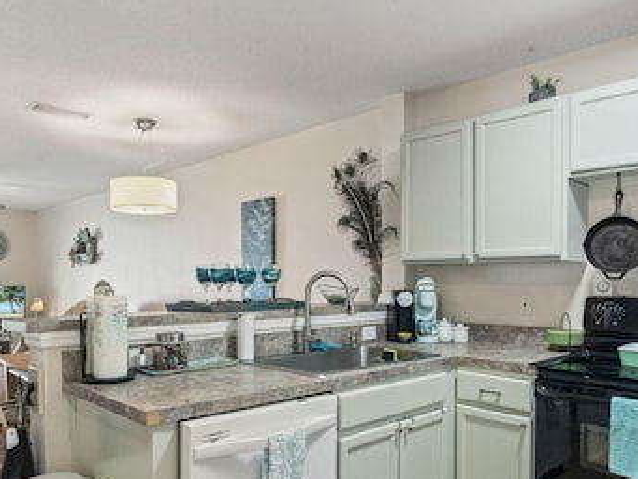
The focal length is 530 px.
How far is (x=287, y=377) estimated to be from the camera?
1.96 meters

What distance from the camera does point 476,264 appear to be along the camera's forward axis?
321 centimetres

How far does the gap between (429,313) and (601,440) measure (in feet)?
3.84

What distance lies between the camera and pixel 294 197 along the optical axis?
14.6 ft

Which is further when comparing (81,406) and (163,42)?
(163,42)

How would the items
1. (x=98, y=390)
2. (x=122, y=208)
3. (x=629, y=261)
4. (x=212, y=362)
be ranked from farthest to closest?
1. (x=122, y=208)
2. (x=629, y=261)
3. (x=212, y=362)
4. (x=98, y=390)

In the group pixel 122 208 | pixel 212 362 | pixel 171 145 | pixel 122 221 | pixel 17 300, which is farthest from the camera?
pixel 17 300

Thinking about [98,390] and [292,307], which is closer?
[98,390]

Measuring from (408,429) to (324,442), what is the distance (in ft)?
1.70

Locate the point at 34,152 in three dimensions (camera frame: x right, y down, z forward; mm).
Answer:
(-2722, -814, 4985)

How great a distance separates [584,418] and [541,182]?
1.16 m

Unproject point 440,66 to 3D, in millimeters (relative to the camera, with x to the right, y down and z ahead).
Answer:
(679, -968, 3111)

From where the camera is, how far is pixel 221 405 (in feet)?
5.14

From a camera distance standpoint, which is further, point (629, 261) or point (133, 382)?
point (629, 261)

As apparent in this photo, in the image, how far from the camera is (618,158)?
8.06ft

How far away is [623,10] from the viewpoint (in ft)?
8.23

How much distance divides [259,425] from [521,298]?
75.9 inches

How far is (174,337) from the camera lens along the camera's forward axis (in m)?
2.12

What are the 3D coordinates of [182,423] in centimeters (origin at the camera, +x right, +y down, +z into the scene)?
(-40, 54, 148)

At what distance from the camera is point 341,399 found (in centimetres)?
195

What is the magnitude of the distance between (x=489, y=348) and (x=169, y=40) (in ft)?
7.56

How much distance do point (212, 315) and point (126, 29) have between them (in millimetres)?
1467

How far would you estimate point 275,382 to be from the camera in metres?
1.85
